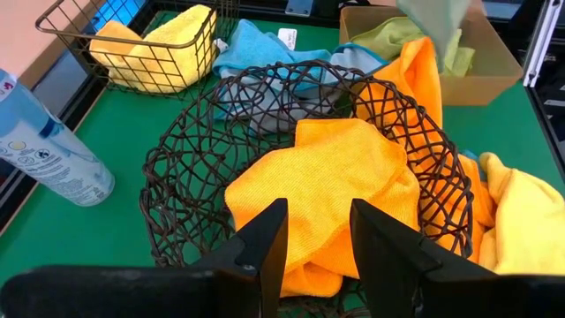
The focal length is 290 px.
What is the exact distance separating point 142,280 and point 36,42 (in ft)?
2.244

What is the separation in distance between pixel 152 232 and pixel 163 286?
0.226 metres

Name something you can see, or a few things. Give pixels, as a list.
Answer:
- square wire basket [79,21]
- black wire-mesh bowl [177,177]

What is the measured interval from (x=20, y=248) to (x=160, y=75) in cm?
29.0

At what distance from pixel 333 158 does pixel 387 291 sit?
185 mm

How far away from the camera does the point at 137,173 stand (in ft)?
1.299

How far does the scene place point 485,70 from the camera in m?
0.474

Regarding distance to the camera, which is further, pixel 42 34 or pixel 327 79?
pixel 42 34

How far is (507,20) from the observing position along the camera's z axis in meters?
0.545

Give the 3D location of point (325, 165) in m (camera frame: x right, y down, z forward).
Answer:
(0.035, 0.003, 0.250)

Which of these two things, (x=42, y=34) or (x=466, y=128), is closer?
(x=466, y=128)

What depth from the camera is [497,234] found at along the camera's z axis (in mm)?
294

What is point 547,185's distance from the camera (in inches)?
12.61

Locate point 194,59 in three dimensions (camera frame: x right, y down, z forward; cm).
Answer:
(-14.4, -16.3, 45.4)

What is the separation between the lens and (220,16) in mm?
539

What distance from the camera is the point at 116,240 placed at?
1.130 feet

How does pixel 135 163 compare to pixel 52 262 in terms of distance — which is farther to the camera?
pixel 135 163

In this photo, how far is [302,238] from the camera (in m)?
0.246
